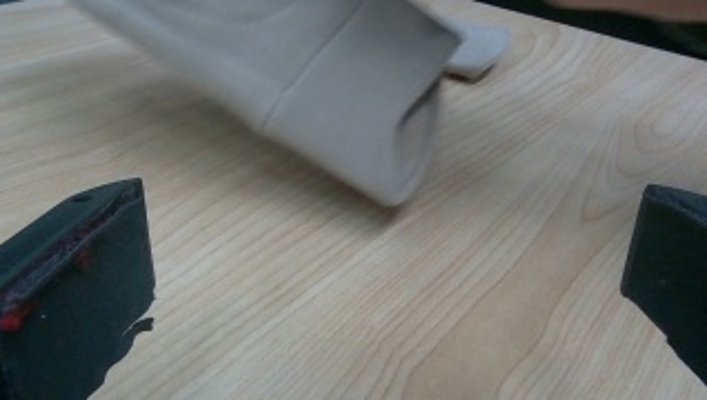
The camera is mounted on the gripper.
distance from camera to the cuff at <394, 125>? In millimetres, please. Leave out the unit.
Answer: 186
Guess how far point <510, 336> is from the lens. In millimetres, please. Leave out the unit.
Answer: 157
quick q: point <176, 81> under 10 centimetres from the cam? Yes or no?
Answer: no
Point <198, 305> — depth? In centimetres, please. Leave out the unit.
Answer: 16.1
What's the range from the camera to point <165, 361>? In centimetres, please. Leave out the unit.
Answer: 14.5
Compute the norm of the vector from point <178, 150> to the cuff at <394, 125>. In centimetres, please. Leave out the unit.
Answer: 11.2
